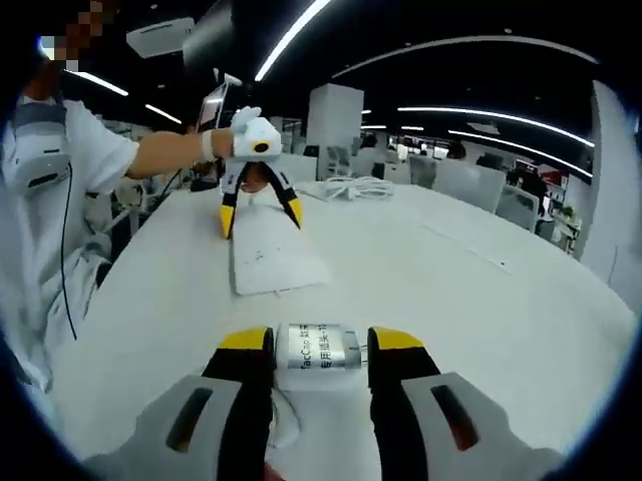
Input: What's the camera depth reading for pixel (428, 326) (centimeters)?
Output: 16.4
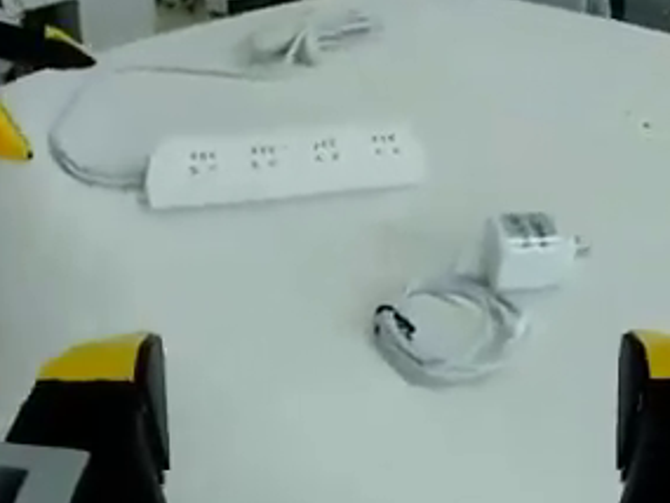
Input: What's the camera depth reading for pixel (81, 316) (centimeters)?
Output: 26.3
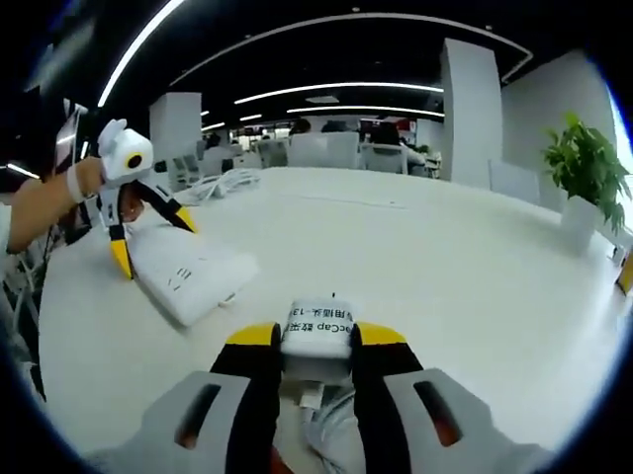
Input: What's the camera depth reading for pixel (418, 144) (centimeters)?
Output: 444.4
